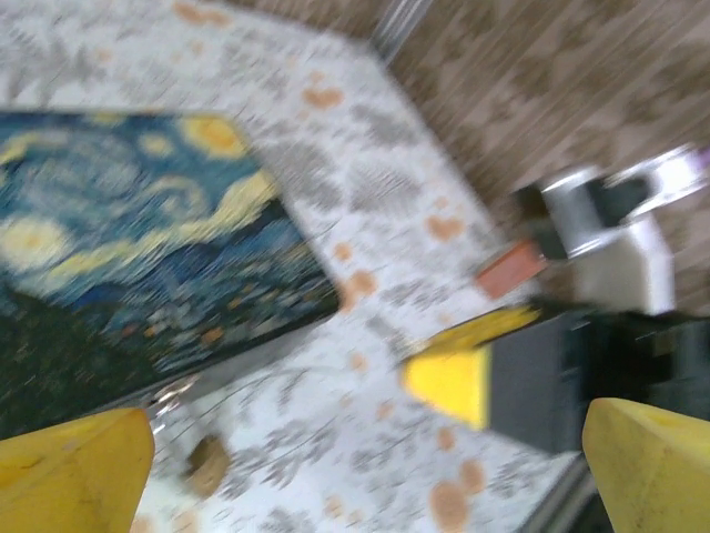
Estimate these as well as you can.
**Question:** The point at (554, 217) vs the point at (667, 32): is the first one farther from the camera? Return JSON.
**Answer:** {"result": false}

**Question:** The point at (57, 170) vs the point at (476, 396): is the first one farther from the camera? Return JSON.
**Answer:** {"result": true}

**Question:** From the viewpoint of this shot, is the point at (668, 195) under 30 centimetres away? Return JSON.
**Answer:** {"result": true}

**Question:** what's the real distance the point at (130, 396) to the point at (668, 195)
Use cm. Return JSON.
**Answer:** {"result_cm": 24.5}

